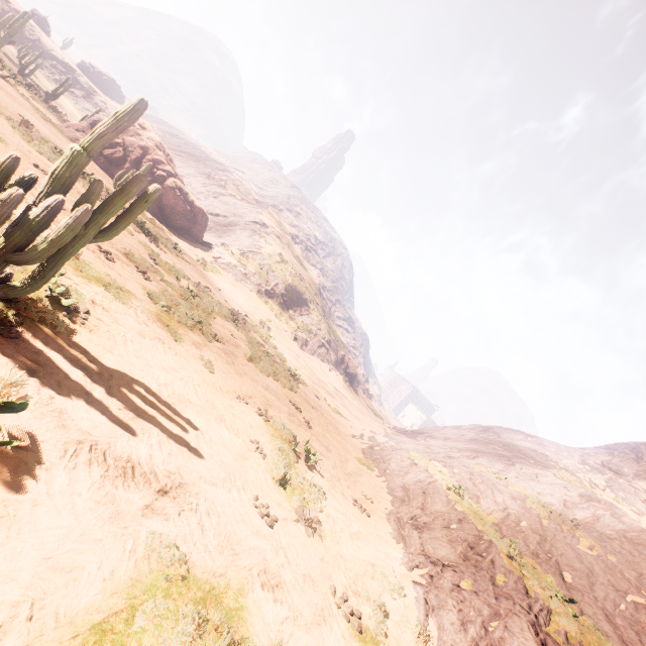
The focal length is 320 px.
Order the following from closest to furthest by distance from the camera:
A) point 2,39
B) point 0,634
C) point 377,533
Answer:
point 0,634
point 377,533
point 2,39

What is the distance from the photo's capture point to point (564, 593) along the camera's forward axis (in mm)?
10703

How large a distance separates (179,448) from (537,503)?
1760 cm

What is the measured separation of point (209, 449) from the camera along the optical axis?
6.67m

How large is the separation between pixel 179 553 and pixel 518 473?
23221 mm

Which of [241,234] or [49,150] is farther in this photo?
[241,234]

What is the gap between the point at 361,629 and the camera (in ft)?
19.4

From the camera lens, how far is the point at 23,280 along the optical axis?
5.39 m

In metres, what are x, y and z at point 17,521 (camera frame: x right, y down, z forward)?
(-2.96, 1.92, 3.13)

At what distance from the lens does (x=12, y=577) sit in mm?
2783

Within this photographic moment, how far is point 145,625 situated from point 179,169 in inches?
2421

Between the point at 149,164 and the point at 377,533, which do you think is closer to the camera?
the point at 377,533

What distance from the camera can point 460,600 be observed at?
837cm

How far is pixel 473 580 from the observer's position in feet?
29.8

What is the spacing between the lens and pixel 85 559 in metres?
3.30

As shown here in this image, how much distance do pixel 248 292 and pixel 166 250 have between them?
1192cm

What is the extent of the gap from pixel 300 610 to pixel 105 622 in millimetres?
3210

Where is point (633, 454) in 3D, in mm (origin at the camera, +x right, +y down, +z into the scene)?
(32312, 13713, 33625)

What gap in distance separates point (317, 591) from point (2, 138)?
53.6ft

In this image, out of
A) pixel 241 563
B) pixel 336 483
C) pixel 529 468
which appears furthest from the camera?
pixel 529 468

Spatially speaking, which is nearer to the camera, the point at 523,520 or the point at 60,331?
the point at 60,331

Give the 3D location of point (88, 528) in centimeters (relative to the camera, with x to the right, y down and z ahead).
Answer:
(-260, 228, 358)

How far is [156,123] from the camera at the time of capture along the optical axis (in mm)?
66375
